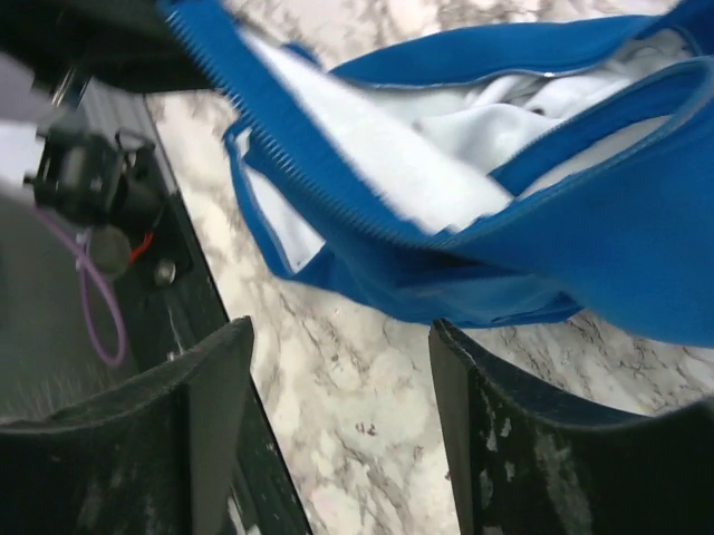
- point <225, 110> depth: 55.2 cm
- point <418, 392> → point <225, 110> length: 41.5 cm
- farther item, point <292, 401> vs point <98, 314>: Point <98, 314>
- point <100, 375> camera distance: 51.8 cm
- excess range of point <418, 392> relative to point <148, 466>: 33.0 cm
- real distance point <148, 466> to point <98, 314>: 55.0 cm
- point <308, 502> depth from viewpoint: 41.0 cm
